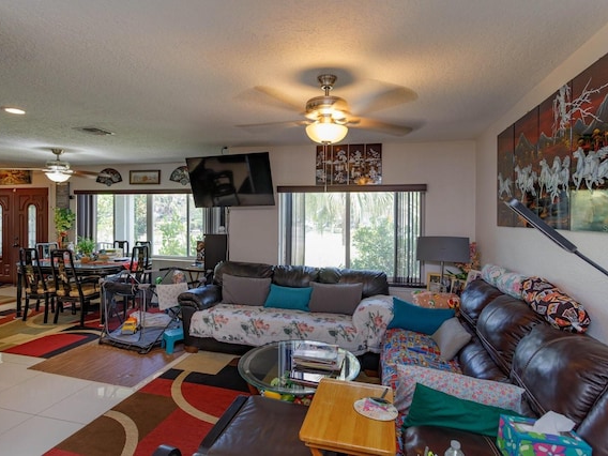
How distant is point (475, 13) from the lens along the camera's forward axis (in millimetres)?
1704

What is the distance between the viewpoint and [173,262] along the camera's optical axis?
6.39 m

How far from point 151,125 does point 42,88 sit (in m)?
1.12

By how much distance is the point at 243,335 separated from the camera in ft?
11.9

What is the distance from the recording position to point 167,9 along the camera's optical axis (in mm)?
1667

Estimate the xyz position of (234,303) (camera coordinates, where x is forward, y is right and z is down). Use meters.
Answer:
(4.14, -0.81, 0.89)

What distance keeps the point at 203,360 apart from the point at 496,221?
128 inches

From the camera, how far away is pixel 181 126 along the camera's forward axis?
150 inches

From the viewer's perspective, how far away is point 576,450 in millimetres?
1248

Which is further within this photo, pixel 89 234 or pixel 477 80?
pixel 89 234

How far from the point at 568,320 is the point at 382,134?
272 cm

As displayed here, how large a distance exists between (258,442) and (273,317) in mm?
1999

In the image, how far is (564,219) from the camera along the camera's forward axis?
7.06 ft

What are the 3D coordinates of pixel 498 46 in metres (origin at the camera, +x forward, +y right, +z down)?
(2.03, 1.11, -1.03)

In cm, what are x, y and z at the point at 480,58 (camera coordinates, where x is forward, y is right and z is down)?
(219, 108, -104)

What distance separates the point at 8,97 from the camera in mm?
2946

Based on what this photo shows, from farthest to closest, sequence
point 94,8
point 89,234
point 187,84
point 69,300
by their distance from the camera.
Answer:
point 89,234
point 69,300
point 187,84
point 94,8

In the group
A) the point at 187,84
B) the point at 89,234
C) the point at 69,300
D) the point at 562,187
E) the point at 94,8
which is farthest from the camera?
the point at 89,234

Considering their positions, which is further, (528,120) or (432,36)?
(528,120)

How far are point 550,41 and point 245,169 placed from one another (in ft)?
10.9

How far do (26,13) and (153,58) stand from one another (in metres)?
0.63

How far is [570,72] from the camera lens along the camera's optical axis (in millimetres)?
2146

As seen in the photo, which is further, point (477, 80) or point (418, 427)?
point (477, 80)
